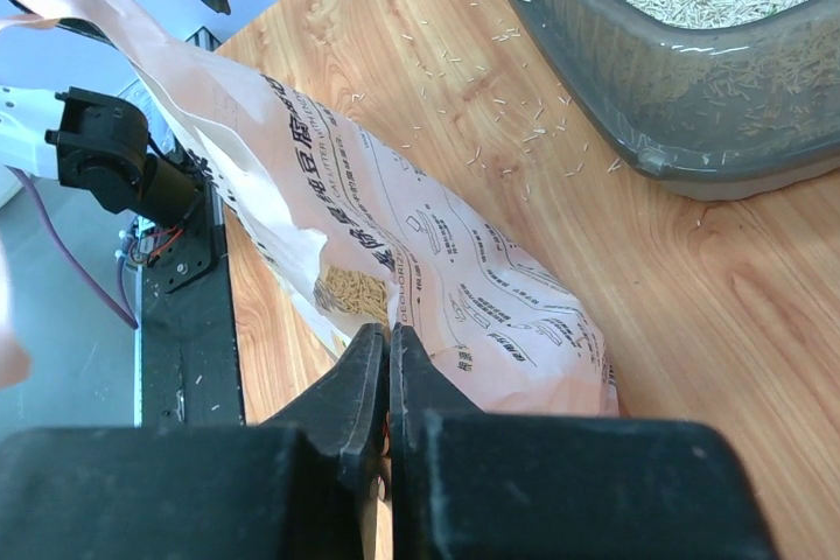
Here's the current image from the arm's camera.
left or right of the gripper, the litter box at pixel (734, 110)?
Answer:
right
How far forward, along the gripper's axis, is the litter box from the tips of the jaws?
Answer:
11.5 centimetres along the approach axis.
if the hand moves 2 centimetres straight ahead, does it still fall short of the bag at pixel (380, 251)
Reply YES or NO.
Answer:
YES
lateral delta fingertips to the bag
Answer:
Roughly 0.5 centimetres to the right for the bag.
